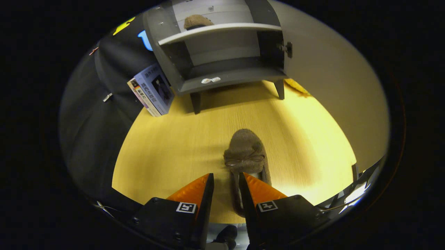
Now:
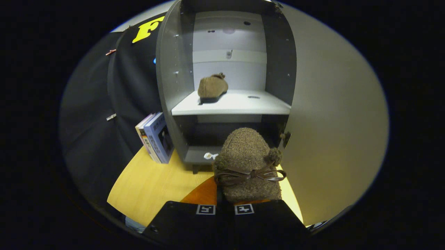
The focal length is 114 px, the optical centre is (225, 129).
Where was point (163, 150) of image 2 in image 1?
[160, 99]
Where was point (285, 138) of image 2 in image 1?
[287, 50]
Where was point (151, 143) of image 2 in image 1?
[145, 91]
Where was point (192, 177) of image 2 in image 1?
[194, 118]
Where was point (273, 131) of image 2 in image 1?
[274, 55]
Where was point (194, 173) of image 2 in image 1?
[196, 113]
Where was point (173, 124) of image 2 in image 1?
[162, 55]
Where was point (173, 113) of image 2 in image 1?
[160, 43]
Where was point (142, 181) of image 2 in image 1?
[141, 140]
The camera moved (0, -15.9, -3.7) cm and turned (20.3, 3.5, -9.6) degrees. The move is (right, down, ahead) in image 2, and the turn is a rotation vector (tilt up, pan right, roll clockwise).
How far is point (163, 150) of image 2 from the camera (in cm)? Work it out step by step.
Match in image 1: (160, 99)
Lens distortion: too large to triangulate
Estimated depth ≈ 47.3 cm
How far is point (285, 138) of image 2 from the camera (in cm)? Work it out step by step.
Match in image 1: (287, 50)
Lens distortion: too large to triangulate
Estimated depth ≈ 31.7 cm
